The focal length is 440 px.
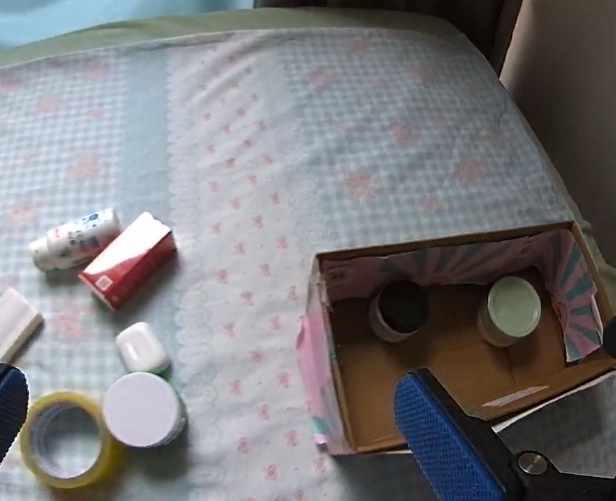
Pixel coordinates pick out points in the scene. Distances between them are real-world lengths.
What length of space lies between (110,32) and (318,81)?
0.39 meters

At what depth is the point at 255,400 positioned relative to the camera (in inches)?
16.39

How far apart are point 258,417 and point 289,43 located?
57.3 cm

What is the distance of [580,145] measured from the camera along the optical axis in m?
0.74

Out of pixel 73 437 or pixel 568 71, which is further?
pixel 568 71

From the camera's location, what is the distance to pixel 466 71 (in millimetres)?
701

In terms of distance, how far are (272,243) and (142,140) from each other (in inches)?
9.28

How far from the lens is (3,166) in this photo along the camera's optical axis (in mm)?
504

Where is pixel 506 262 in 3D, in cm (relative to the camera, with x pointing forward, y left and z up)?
(46.6, -23.0, -1.4)

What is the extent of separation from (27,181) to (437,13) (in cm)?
89.5

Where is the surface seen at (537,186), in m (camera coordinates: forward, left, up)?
(0.590, -0.352, 0.093)

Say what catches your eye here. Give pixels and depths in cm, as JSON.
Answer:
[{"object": "white-lidded green jar", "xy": [143, 408], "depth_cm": 34.8}, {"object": "pale green-lidded jar", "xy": [511, 307], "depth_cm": 44.4}, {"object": "yellow tape roll", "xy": [70, 438], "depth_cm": 36.2}, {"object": "red carton", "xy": [130, 264], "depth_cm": 42.6}, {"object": "blue checked sheet", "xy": [283, 152], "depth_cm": 56.4}, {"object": "dark jar", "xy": [399, 307], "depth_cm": 42.7}]

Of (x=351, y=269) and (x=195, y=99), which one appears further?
(x=195, y=99)

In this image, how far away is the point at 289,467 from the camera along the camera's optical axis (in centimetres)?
38.7

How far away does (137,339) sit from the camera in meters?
0.41

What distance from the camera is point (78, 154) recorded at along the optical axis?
20.79 inches

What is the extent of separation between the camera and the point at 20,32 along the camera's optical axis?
801 mm

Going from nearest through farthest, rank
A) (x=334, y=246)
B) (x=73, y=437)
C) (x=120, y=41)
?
1. (x=73, y=437)
2. (x=334, y=246)
3. (x=120, y=41)
